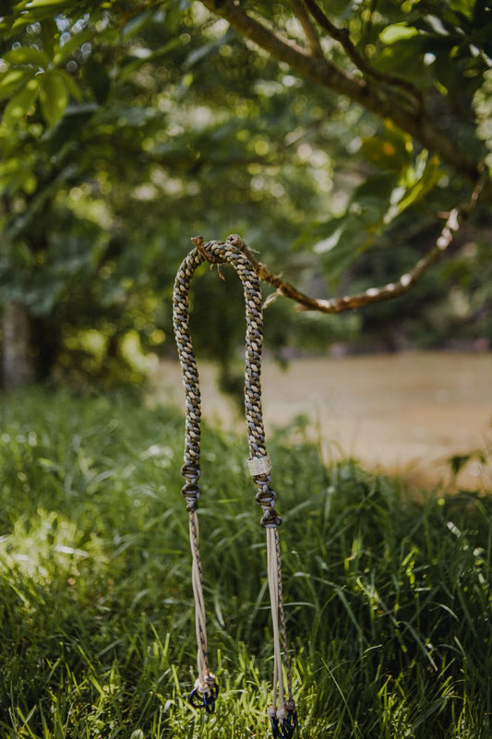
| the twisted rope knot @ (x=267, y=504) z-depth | 71.1 cm |
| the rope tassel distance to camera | 70.9 cm |
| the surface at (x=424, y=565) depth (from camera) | 101.8 cm |
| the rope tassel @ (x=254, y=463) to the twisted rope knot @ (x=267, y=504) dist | 4.2 cm |
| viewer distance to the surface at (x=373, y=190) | 102.4 cm |
